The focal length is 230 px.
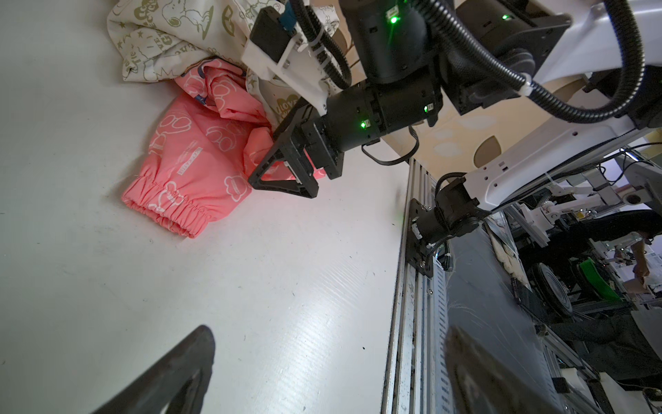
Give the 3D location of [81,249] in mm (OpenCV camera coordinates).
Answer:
(-215, 35, 200)

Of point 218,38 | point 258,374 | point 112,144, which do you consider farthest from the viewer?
point 218,38

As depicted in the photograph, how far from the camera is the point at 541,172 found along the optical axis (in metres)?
0.344

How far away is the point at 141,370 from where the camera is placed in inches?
7.29

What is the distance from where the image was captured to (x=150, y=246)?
0.755ft

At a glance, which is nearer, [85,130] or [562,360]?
[85,130]

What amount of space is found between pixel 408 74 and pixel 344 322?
0.922 ft

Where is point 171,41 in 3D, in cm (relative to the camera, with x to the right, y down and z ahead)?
(-19.2, -18.6, 28.0)

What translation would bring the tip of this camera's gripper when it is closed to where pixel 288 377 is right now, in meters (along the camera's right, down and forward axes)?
(-0.043, 0.117, 0.148)

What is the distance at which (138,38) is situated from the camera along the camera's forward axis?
0.282 metres

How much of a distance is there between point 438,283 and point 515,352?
254 millimetres

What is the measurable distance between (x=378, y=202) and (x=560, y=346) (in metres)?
0.671

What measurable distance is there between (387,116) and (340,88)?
56mm

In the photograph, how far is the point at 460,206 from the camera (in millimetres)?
430

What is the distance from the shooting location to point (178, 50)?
284mm

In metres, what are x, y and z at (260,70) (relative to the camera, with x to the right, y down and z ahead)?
(-0.065, -0.118, 0.216)

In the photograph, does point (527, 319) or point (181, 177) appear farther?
point (527, 319)

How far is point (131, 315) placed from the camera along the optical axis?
0.197m

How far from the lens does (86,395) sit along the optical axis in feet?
0.539

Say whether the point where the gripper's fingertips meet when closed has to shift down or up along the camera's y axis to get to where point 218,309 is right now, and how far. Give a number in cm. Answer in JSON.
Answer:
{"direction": "down", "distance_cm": 4.8}

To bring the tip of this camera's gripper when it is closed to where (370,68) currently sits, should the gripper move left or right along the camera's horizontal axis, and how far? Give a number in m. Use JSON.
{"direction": "right", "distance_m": 0.035}

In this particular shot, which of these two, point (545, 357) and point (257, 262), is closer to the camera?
point (257, 262)

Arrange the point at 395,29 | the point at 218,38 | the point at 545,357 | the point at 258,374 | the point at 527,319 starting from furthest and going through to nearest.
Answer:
1. the point at 527,319
2. the point at 545,357
3. the point at 218,38
4. the point at 258,374
5. the point at 395,29

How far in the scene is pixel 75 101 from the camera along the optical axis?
25.6 cm

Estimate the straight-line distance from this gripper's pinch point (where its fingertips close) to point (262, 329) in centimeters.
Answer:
18.8

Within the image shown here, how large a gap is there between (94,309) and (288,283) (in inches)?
6.90

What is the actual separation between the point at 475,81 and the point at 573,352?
89.2 cm
